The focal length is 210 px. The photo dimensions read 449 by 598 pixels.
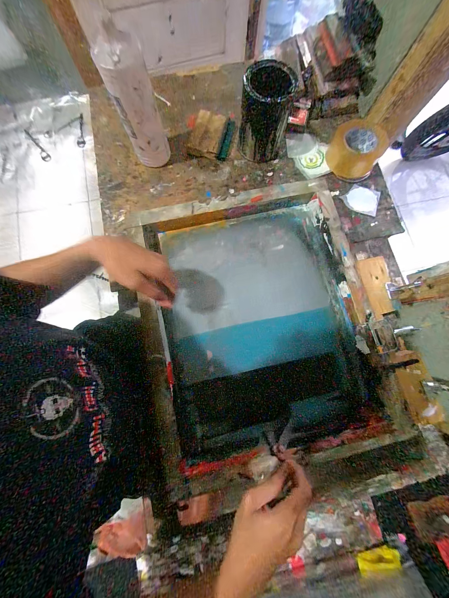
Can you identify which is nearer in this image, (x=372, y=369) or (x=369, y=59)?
(x=372, y=369)

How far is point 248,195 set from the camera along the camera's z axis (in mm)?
469

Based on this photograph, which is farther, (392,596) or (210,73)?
(210,73)

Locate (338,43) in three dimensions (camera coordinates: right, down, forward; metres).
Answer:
(0.279, -0.630, 0.508)

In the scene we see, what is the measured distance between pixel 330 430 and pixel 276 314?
24.3cm

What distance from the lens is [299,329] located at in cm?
45.5

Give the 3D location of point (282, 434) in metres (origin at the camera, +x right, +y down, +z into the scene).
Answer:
(0.112, 0.264, 0.402)

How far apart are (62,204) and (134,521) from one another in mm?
1538

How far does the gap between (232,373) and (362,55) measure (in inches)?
30.43

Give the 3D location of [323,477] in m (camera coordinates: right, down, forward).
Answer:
(0.188, 0.339, 0.391)

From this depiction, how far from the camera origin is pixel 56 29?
3.011 ft

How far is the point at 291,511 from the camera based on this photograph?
0.773 feet

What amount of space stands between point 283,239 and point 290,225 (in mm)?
42

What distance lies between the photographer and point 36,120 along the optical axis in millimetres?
1213

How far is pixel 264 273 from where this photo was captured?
19.25 inches

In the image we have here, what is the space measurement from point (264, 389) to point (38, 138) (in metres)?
1.793

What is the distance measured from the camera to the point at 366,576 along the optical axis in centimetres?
35.8

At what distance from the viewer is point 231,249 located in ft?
1.627

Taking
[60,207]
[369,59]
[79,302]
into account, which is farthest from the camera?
[60,207]

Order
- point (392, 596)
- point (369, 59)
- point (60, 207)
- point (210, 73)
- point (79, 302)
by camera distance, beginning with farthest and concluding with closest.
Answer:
point (60, 207) → point (79, 302) → point (210, 73) → point (369, 59) → point (392, 596)

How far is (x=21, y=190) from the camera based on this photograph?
1200 mm

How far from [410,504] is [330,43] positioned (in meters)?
1.030

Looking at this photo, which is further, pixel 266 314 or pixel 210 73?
pixel 210 73
